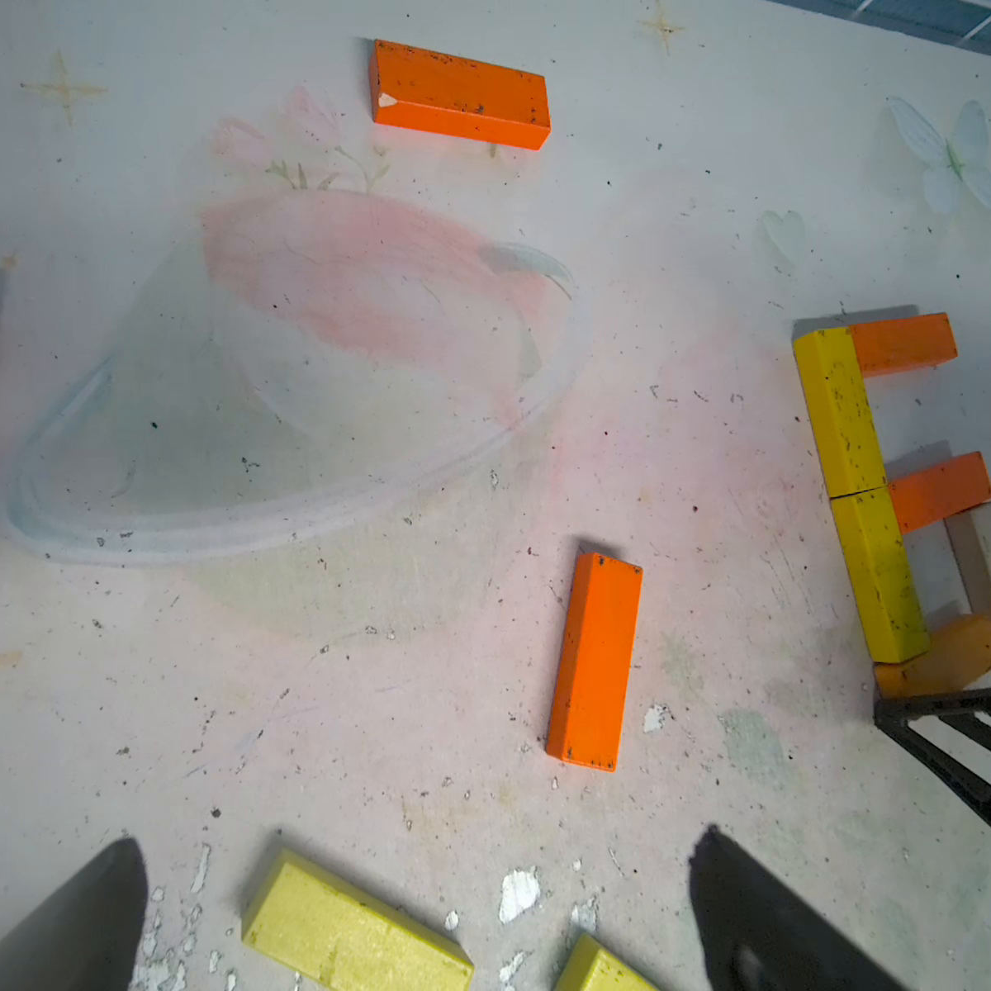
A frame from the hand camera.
The lateral correction needed for the orange block at pixel (443, 94) is to the right.
Only counting the approach direction, the orange wooden plank at pixel (943, 490) is forward of the fingertip plane by 9 in.
Relative to my fingers, the yellow block at pixel (827, 359) is on my right.
With the gripper as reference, the orange wooden plank at pixel (943, 490) sits to the right.
